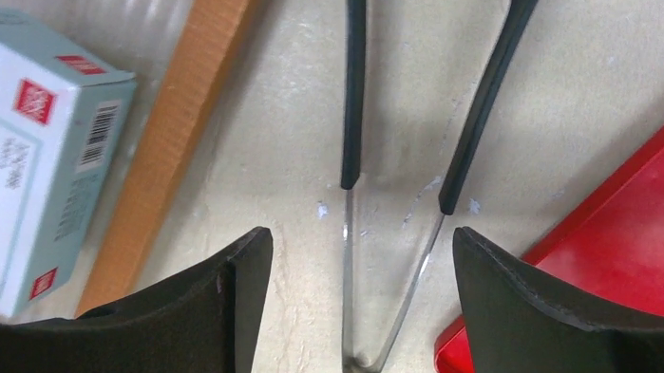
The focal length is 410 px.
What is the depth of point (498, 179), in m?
0.185
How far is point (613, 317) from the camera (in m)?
0.070
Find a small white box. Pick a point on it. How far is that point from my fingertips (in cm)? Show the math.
Where the fingertips would meet: pixel (362, 236), depth ≈ 15.0 cm
Small white box: pixel (44, 97), depth ≈ 14.0 cm
Ahead = object depth − fingertip depth = 14.0 − 15.0 = -1.0 cm
Right of the fingertips ≈ -10.9 cm
Down from the fingertips ≈ -4.8 cm
Distance = √(ahead² + right² + down²) = √((-1.0)² + (-10.9)² + (-4.8)²) = 12.0 cm
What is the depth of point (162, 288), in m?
0.090
